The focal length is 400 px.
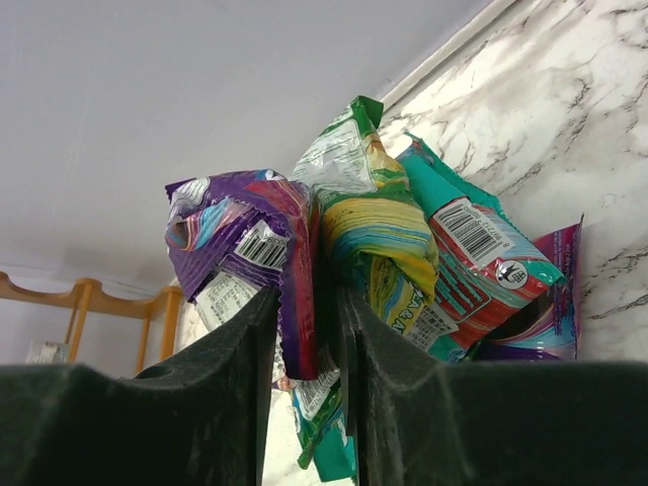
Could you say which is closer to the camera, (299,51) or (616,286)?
(616,286)

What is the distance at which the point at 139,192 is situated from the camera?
55.5 centimetres

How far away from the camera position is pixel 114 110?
419mm

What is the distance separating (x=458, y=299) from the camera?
6.79 inches

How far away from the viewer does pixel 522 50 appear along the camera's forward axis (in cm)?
27.7

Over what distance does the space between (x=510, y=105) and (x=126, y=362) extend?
2.681 feet

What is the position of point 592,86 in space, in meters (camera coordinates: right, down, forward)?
(0.157, -0.093, 0.231)

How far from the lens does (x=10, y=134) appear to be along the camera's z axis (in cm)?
44.1

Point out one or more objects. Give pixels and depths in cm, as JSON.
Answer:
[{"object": "green packet", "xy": [377, 223], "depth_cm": 15.1}, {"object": "purple packet", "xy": [228, 218], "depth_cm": 13.9}]

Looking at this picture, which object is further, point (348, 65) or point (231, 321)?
point (348, 65)

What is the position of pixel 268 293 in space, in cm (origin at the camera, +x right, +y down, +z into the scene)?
(-1.9, 1.6, 13.5)

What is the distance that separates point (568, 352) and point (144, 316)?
808 mm

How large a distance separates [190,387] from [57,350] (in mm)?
764

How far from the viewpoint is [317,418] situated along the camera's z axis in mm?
163

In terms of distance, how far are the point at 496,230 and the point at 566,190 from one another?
88mm

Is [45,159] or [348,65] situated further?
[45,159]

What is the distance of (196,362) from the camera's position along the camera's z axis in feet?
0.260

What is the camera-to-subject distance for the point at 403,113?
0.367 m
